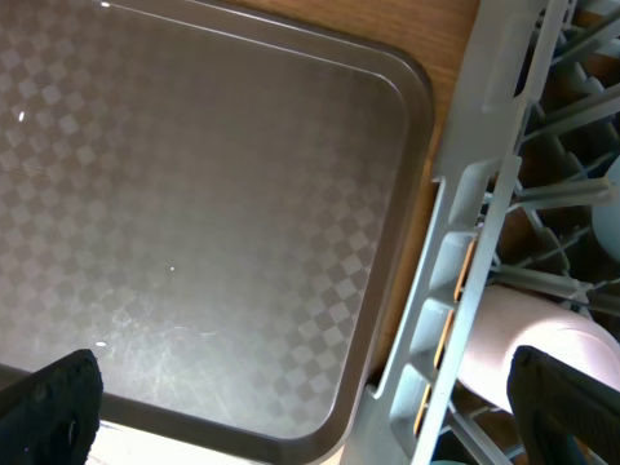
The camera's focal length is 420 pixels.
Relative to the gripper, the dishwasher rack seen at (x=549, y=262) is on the right.
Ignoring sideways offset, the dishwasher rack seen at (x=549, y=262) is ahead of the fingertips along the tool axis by 18 cm.
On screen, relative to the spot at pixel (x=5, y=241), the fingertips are lower.
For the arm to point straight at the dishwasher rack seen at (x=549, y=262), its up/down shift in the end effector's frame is 7 cm down.
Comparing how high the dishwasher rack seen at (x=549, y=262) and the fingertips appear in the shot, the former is higher.
